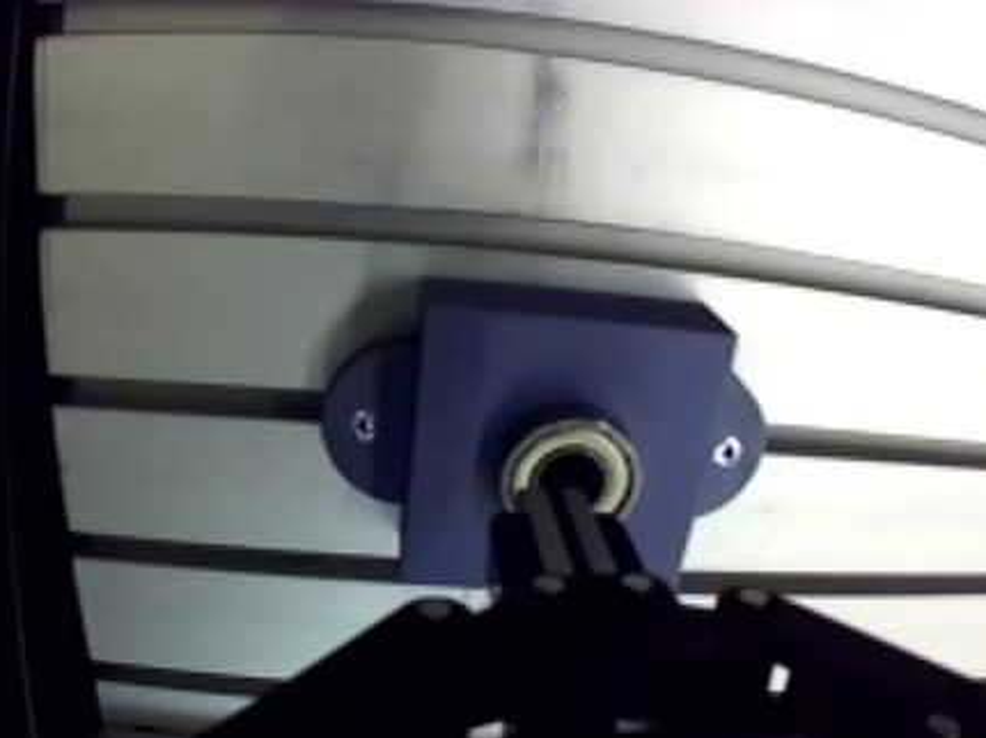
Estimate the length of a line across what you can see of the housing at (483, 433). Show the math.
Actual size ≈ 11.8 cm
Edge pixels: (322, 433), (762, 433)
Size in pixels = 762 − 322 = 440 px
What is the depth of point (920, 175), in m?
0.200
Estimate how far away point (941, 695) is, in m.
0.103
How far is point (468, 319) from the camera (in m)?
0.197
